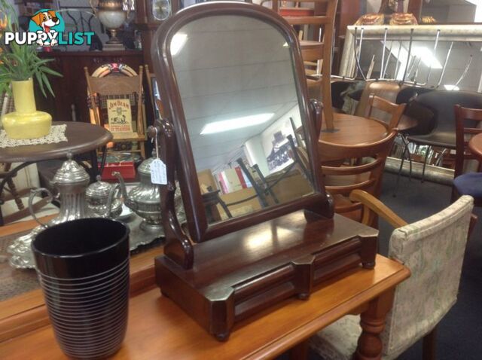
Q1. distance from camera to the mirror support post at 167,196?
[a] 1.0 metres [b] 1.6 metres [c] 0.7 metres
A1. [b] 1.6 metres

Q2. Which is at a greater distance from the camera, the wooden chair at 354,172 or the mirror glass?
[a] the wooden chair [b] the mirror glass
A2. [a] the wooden chair

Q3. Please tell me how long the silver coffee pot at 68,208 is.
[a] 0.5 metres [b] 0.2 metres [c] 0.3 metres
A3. [c] 0.3 metres

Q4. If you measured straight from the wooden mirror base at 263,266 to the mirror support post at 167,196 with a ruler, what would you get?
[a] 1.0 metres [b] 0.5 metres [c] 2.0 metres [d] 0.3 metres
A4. [d] 0.3 metres

